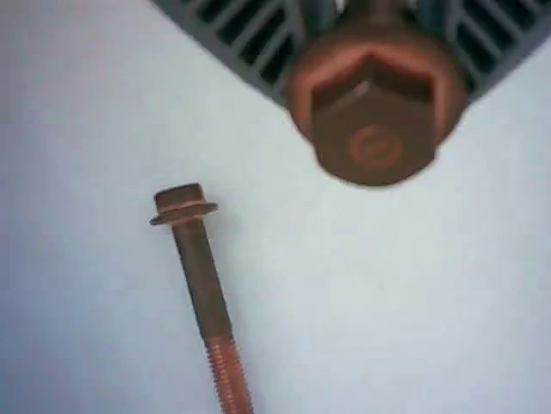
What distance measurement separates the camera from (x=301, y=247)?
27.0 centimetres

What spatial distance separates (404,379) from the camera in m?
0.273

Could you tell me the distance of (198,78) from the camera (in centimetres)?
25.6

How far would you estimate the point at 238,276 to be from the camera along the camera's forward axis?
0.904ft

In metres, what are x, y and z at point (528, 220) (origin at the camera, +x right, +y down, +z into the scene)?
(0.171, 0.012, 0.256)

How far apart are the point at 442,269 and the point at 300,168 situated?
117mm

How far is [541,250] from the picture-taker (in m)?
0.258

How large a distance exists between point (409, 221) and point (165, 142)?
17.2 cm

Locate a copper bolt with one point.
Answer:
(374, 129)

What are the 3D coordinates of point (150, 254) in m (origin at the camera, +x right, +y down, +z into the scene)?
(-0.082, 0.037, 0.277)

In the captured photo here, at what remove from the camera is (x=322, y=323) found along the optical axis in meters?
0.275

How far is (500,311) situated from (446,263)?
0.163 ft

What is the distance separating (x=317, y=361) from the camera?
0.910 feet

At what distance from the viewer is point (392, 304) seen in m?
0.270

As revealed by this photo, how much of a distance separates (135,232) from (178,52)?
125 mm
